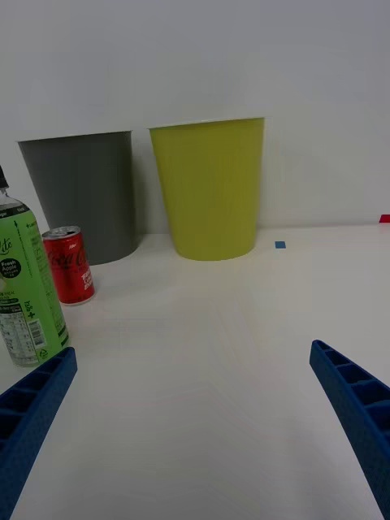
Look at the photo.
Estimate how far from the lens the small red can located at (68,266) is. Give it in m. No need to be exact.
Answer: Close to 0.43 metres.
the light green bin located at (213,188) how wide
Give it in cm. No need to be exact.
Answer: About 17 centimetres, judging by the image.
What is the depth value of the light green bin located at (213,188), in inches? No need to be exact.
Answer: The light green bin located at (213,188) sits about 20 inches away.
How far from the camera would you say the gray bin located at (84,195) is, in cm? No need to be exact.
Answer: About 54 centimetres from the camera.
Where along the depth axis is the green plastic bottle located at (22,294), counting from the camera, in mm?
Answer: 308 millimetres, roughly.
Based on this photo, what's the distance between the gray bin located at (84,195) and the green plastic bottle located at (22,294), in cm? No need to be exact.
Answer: Just about 27 centimetres.
